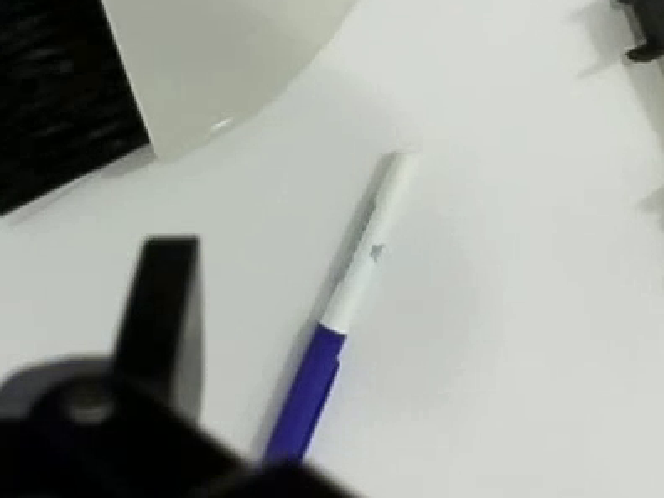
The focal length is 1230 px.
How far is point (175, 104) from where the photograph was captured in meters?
0.44

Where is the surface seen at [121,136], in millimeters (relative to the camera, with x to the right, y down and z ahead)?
(-77, -41, 446)

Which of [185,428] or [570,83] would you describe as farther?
[570,83]

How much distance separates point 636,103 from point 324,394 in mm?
173

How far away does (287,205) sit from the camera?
480mm

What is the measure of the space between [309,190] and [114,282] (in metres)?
0.08

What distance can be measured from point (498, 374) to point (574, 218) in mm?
71

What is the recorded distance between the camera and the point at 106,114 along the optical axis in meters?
0.44

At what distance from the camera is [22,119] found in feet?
1.42

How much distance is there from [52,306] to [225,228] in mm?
72

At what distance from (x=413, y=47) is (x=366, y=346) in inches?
4.76

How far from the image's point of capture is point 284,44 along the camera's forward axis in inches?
17.68

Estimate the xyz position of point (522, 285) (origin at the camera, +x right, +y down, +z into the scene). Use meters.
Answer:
(0.078, 0.014, 0.509)

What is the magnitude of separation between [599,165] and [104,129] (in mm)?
202

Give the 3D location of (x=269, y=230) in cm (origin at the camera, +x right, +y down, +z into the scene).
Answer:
(-2.5, -0.8, 48.0)

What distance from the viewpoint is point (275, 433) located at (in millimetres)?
491

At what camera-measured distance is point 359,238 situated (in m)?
0.48

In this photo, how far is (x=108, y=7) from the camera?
0.42 m

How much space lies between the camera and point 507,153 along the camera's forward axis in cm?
49.6

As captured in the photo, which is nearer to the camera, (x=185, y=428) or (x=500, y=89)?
(x=185, y=428)

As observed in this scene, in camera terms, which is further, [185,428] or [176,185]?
[176,185]
